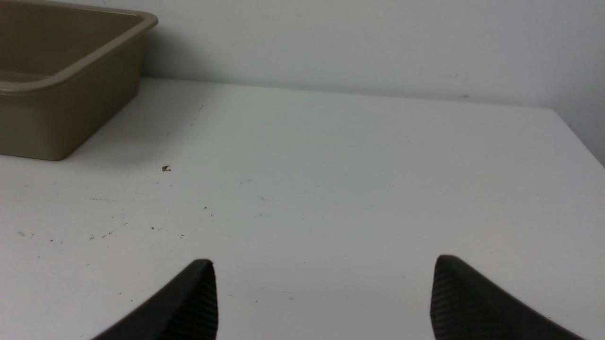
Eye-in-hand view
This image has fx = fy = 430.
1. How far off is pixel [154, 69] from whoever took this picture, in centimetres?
The camera is 58.7cm from pixel [154, 69].
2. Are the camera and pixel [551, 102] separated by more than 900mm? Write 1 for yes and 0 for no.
0
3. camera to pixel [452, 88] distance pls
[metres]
Roughly 0.576m.
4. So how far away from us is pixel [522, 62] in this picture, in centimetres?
Looks like 55.0cm.
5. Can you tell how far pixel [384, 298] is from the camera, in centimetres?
Approximately 29.8cm.
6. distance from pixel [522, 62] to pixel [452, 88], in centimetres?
8.9cm
